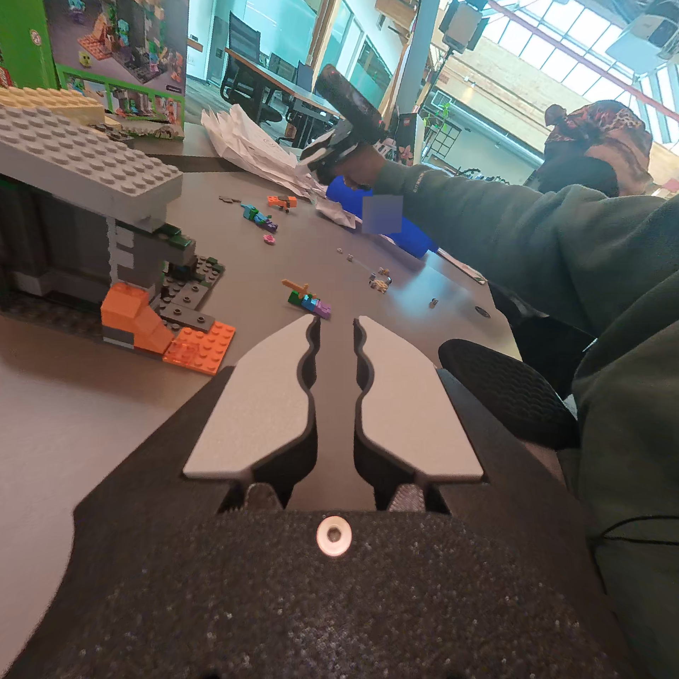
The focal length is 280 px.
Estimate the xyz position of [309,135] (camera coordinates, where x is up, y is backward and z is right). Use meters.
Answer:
(2.720, -3.794, -0.393)

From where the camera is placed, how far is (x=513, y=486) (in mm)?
61

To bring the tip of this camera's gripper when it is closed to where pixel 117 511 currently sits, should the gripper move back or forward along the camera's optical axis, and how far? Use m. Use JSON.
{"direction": "back", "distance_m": 0.088}

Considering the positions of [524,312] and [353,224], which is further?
[524,312]

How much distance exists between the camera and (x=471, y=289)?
631 mm

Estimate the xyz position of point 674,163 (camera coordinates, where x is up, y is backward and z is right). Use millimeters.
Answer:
(2917, -4723, 5550)

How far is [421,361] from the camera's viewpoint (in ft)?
0.321

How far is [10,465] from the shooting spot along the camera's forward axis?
0.115 m

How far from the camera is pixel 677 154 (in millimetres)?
4719

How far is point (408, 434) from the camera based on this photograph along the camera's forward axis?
0.072 m

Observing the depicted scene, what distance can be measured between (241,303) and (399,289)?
0.261m

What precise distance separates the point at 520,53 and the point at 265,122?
14.568 feet

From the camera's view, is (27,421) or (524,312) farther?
(524,312)

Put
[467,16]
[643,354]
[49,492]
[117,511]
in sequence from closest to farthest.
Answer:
[117,511], [49,492], [643,354], [467,16]

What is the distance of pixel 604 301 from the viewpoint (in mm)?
375

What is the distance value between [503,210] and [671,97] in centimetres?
699.9

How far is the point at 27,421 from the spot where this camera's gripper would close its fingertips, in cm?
14.7

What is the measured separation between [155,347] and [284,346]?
0.113m

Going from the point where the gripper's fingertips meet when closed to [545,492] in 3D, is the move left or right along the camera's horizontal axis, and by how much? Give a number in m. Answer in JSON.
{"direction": "right", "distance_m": 0.045}

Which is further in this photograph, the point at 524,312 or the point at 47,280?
the point at 524,312

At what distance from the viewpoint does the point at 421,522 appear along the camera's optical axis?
0.051 meters

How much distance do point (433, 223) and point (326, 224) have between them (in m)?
0.190

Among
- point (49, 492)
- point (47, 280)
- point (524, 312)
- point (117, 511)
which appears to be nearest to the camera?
point (117, 511)

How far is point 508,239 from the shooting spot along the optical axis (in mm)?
467

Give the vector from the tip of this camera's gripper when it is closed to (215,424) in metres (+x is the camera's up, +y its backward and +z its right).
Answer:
(-0.031, 0.071, -0.030)

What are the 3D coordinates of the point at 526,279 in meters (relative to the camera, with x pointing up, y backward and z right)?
(0.103, -0.485, 0.317)

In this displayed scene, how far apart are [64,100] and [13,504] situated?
195 mm
